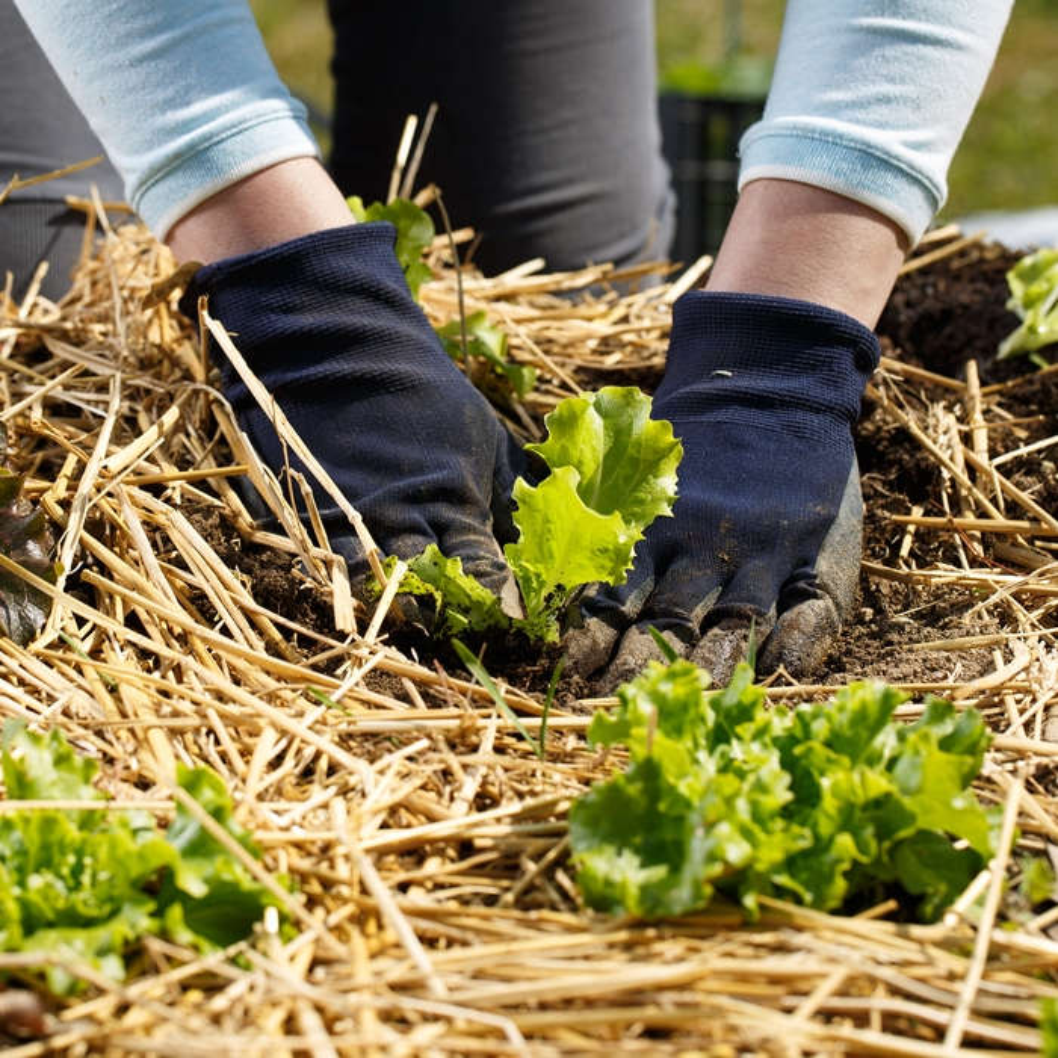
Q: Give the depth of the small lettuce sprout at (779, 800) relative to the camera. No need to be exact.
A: It's roughly 62 centimeters from the lens.
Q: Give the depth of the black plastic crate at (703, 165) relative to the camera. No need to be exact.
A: It's roughly 159 centimeters from the lens.
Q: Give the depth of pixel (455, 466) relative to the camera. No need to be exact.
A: It's roughly 81 centimeters from the lens.
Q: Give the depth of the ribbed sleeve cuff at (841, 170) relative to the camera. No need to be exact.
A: It's roughly 83 centimeters from the lens.
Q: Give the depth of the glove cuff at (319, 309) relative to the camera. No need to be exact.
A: It's roughly 84 centimeters from the lens.
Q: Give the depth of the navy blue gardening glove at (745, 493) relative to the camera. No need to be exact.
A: It's roughly 81 centimeters from the lens.
